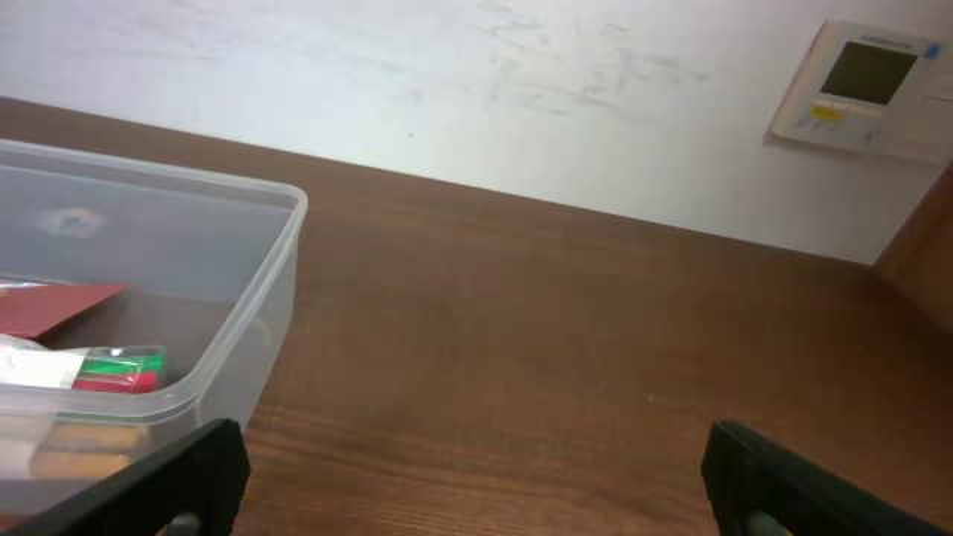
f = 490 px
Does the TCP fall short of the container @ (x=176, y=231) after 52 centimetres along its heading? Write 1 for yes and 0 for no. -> 0
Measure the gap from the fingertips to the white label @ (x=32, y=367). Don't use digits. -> twenty-five centimetres
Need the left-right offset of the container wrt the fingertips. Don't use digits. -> left: twenty centimetres
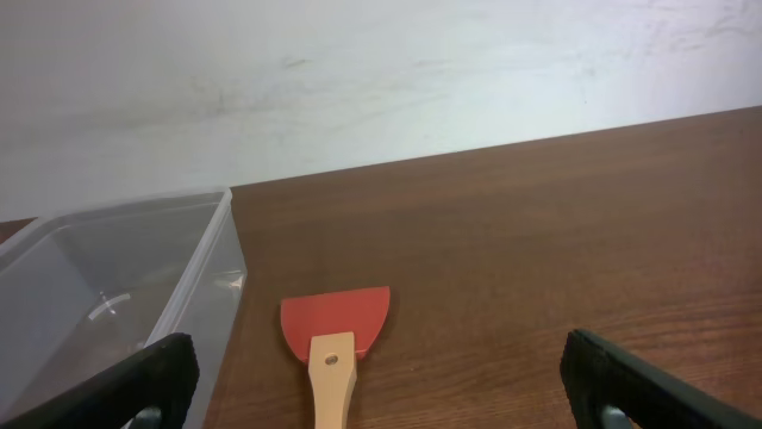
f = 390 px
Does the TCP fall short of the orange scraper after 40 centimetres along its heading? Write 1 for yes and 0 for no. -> 0
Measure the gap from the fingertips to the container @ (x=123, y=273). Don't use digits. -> forty-two centimetres
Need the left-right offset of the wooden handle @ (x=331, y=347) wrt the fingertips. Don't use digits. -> left: four centimetres
